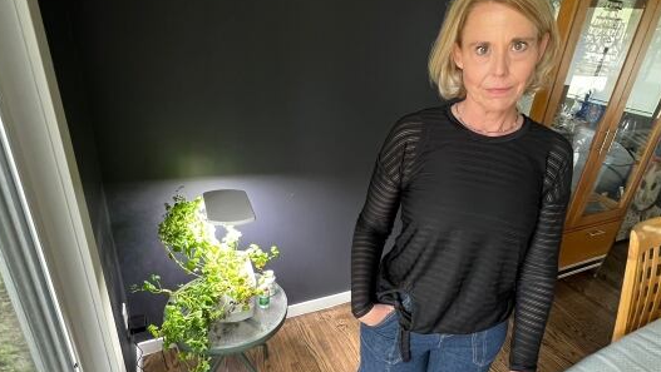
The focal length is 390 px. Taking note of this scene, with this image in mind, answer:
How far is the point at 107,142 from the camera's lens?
1379 millimetres

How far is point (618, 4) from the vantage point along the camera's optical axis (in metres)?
1.78

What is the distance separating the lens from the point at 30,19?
2.29 ft

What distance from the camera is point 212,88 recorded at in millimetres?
1469

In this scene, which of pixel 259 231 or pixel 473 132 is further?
pixel 259 231

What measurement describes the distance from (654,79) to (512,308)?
2.03 m

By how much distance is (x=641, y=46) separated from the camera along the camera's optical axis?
1.83m

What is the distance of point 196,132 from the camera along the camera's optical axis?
1492mm

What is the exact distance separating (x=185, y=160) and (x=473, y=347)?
1.18 m

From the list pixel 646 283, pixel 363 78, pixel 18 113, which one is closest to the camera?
pixel 18 113

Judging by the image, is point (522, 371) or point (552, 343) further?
point (552, 343)

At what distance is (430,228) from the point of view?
848 millimetres

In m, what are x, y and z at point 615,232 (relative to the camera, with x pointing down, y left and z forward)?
(0.30, -1.85, 2.38)

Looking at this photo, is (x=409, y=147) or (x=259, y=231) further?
(x=259, y=231)

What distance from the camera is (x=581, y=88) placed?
1942 mm

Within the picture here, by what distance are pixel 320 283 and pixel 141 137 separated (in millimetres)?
1109

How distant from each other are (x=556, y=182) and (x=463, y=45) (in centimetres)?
36

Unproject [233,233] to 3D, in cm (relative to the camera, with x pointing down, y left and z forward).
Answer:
(17, 33, 135)

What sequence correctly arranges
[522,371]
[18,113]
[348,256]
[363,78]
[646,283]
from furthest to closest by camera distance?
[348,256], [363,78], [646,283], [522,371], [18,113]

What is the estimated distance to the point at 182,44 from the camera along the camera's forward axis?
139 centimetres

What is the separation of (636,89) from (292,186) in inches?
79.9

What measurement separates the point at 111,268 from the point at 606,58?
92.8 inches

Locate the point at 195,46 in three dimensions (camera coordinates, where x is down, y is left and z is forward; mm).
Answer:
(-470, 458, 1404)
